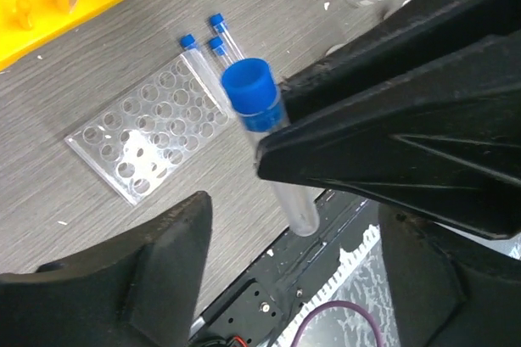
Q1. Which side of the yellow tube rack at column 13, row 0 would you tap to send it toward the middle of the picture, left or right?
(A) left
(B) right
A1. (A) left

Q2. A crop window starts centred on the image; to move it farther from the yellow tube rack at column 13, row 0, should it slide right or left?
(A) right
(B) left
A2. (A) right

